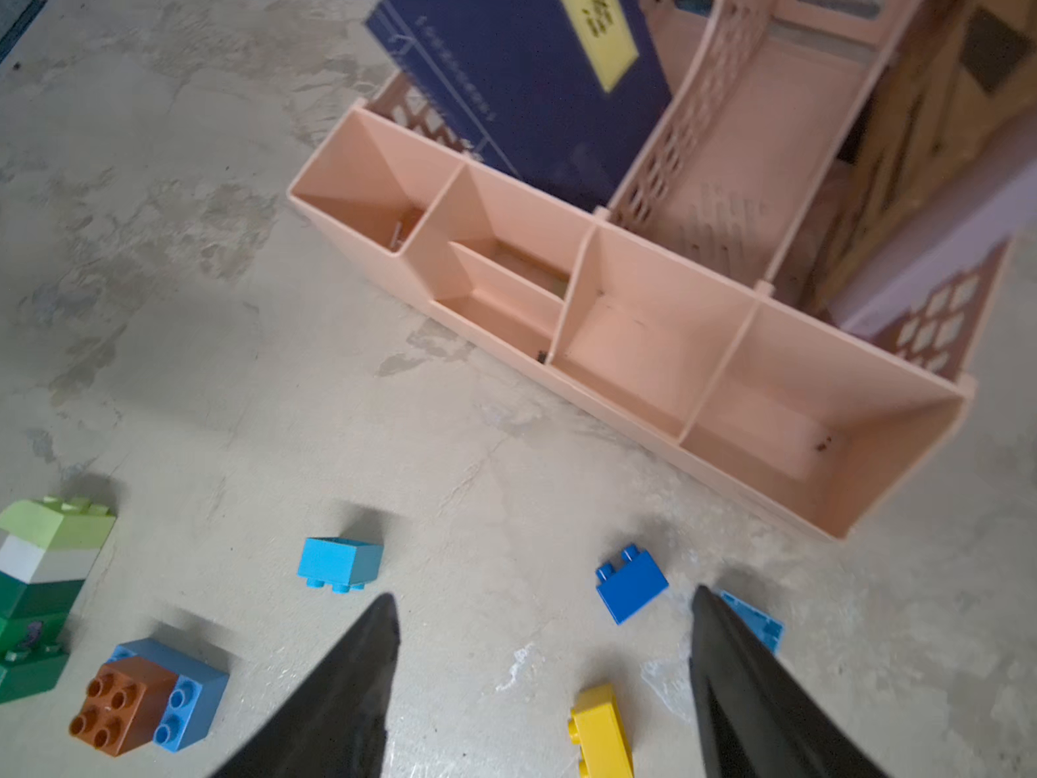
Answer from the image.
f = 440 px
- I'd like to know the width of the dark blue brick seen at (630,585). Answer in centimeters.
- 3.2 cm
